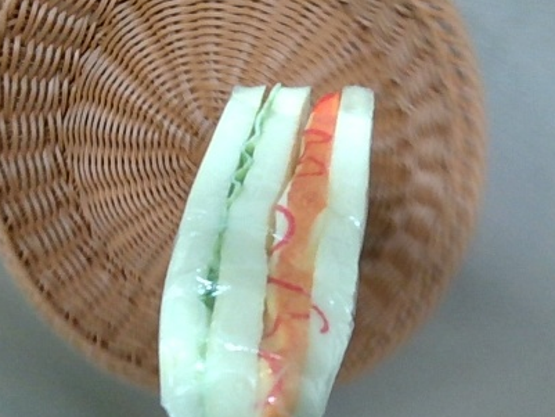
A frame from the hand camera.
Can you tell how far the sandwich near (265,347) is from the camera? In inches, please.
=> I'd say 4.9 inches.
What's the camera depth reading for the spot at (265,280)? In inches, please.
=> Somewhere near 5.3 inches.
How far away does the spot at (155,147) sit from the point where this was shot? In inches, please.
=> Somewhere near 13.5 inches.
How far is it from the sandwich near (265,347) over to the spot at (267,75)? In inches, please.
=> I get 8.8 inches.
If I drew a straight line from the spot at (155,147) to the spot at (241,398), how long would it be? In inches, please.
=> 9.8 inches
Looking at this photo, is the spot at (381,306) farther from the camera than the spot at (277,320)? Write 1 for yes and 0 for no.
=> 1
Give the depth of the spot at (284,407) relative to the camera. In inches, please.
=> I'd say 4.6 inches.
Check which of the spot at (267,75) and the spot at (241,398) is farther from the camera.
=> The spot at (267,75) is deeper.
